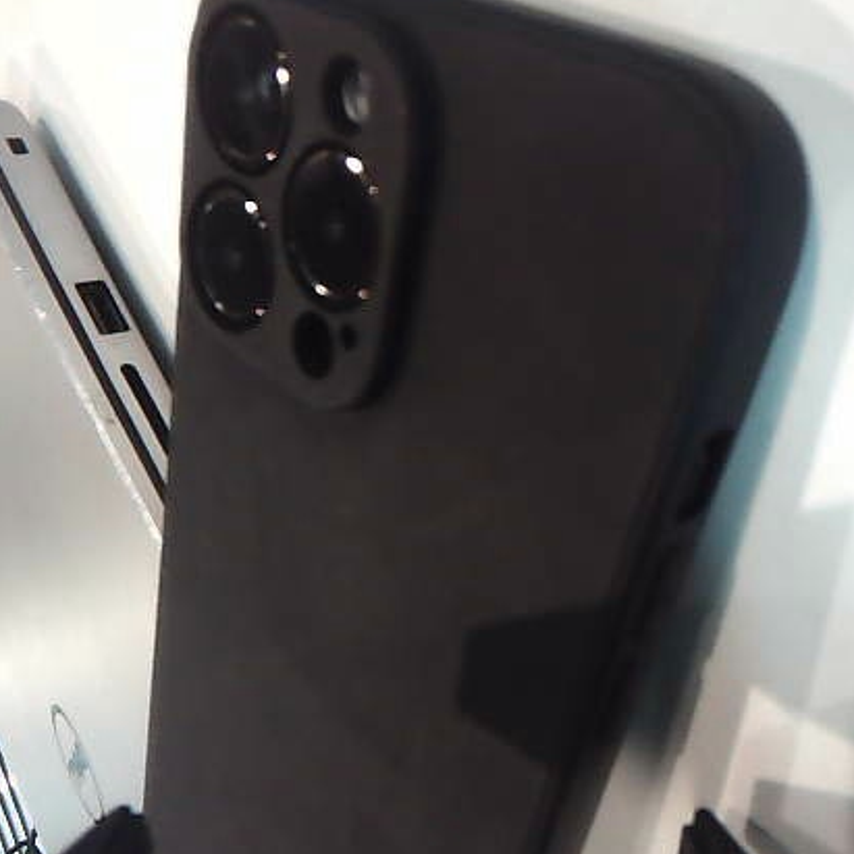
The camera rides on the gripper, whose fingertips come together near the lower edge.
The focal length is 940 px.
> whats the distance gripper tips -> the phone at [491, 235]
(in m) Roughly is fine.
0.06 meters
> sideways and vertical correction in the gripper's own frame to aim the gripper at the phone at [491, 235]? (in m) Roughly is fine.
right 0.01 meters, up 0.06 meters
